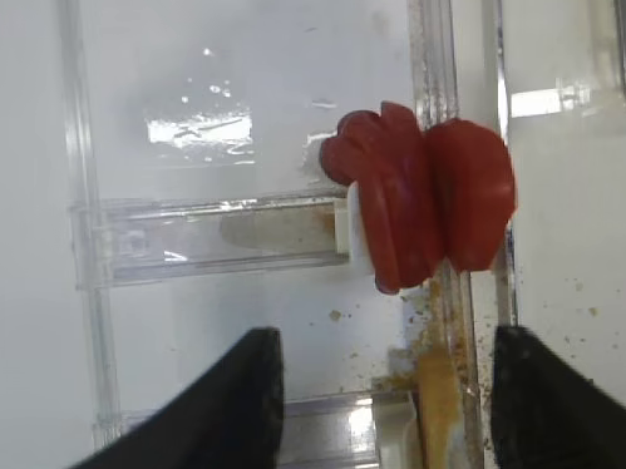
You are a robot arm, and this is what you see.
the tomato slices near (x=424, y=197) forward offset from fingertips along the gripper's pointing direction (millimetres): 131
